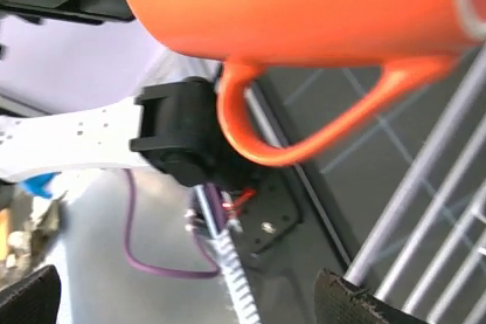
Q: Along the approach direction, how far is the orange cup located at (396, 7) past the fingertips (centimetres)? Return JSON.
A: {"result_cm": 2.0}
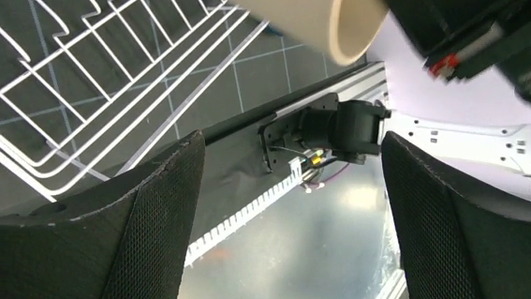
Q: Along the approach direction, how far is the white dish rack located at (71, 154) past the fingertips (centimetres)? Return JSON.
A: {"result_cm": 9.9}
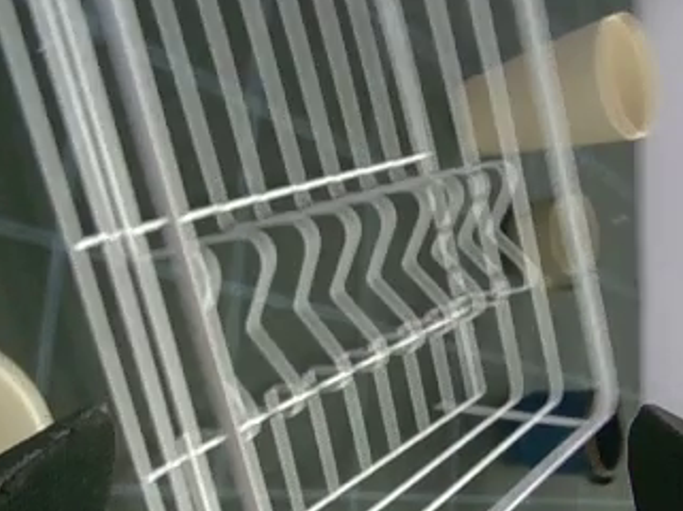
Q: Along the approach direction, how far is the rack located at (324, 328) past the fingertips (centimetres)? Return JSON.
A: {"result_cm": 23.6}
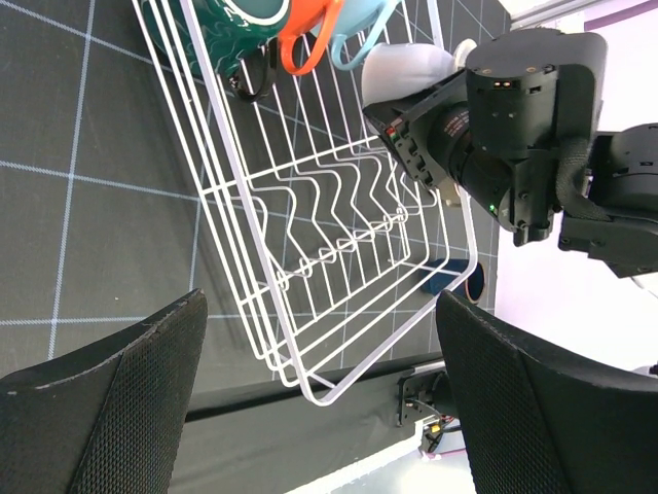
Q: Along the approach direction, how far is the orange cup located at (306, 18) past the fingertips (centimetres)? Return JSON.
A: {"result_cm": 28.9}
